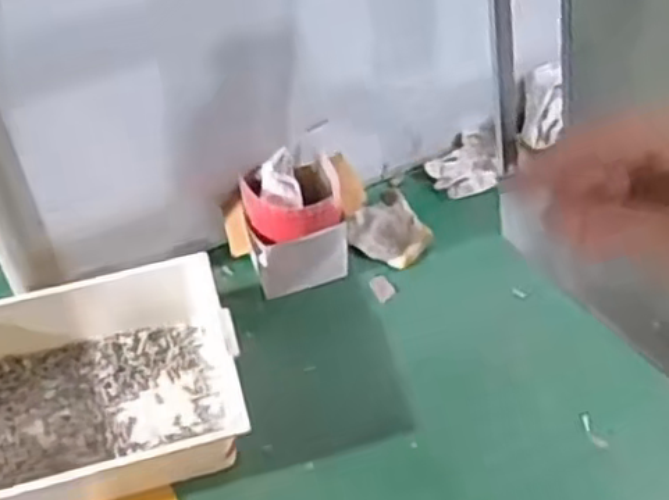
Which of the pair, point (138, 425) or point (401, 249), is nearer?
point (138, 425)

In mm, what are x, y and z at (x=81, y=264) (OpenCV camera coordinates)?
(-346, 19, 1187)

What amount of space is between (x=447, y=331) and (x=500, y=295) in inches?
3.77

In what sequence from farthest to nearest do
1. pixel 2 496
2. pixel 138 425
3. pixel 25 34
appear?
pixel 138 425 > pixel 2 496 > pixel 25 34

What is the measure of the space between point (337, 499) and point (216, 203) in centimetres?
42.4

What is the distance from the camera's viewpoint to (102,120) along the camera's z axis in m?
1.04

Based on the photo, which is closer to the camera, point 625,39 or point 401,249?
point 625,39

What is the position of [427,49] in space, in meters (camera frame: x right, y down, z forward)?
(0.143, -0.308, 1.318)

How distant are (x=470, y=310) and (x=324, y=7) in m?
0.46

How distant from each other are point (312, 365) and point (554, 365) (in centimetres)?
32.4

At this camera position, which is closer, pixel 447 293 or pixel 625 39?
pixel 625 39

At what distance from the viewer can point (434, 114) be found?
138.3 centimetres

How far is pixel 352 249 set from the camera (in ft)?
4.32

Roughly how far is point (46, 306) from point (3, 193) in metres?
0.18

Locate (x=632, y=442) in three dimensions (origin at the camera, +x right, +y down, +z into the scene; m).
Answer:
(0.360, 0.232, 1.085)

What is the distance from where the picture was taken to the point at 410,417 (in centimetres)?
113.3

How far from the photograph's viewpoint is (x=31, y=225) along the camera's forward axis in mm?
1124

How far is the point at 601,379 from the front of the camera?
115.5cm

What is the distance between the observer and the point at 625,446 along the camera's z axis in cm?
108.4

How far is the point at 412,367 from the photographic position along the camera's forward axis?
1.18m

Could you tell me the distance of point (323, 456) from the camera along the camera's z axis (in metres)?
1.11

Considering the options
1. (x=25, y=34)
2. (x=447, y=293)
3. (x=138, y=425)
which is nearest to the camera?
(x=25, y=34)

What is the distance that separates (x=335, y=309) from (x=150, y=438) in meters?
0.31
